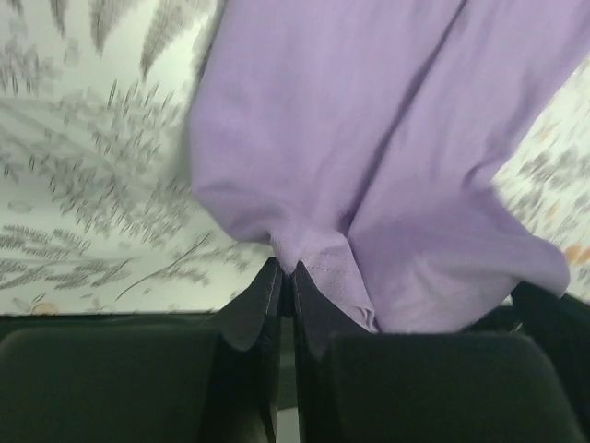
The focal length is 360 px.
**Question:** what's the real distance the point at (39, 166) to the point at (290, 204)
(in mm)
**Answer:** 116 millimeters

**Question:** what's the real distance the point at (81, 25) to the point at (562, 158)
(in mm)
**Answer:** 344 millimeters

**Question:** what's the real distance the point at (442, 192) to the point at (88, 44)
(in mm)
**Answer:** 214 millimeters

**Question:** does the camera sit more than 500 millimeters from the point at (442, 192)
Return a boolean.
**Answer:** false

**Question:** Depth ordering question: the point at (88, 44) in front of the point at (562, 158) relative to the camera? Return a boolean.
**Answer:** true

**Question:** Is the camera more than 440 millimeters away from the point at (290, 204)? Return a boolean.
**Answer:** false

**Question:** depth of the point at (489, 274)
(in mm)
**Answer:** 210 millimeters

